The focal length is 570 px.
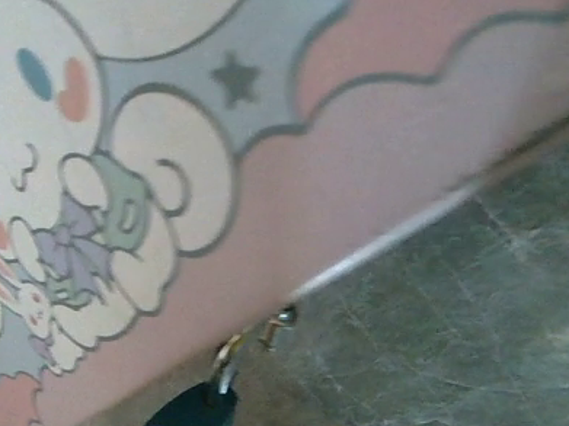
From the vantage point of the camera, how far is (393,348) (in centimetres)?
15.5

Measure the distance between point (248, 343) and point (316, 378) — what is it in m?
0.03

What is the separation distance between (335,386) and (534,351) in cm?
6.2

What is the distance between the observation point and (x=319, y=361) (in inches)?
6.82

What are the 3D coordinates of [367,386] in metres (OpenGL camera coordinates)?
(0.024, -0.050, -0.165)

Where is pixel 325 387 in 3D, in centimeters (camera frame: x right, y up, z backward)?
(1.3, -5.4, -17.6)

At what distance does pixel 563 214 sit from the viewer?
11.8cm

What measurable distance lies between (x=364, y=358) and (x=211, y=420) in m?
0.06

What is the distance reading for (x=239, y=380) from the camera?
0.20 meters

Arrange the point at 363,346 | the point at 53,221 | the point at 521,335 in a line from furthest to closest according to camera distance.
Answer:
the point at 363,346 → the point at 521,335 → the point at 53,221

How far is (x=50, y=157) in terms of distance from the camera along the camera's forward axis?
0.291 feet

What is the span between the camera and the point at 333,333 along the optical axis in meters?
0.17

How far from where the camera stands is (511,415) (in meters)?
0.14

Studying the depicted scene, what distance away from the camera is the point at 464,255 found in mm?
133

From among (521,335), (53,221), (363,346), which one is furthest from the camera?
(363,346)

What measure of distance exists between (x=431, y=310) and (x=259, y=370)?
0.238ft

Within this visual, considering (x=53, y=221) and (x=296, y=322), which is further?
(x=296, y=322)

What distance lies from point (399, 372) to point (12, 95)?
0.391ft

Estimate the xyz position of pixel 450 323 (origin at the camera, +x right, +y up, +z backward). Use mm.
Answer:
(41, -27, -142)

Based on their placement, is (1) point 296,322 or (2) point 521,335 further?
(1) point 296,322

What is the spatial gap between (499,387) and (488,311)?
0.02 m

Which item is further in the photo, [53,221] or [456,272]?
[456,272]

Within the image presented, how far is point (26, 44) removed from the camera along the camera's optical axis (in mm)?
81
